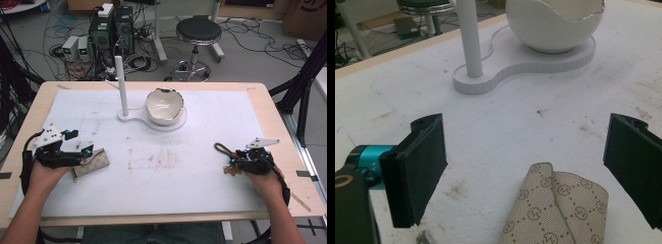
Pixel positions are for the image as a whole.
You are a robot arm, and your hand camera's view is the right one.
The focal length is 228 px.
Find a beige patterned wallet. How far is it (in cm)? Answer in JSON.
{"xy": [555, 212], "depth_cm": 13.9}
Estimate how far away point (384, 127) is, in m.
0.241
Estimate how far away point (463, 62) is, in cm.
34.4
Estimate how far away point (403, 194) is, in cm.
7.0
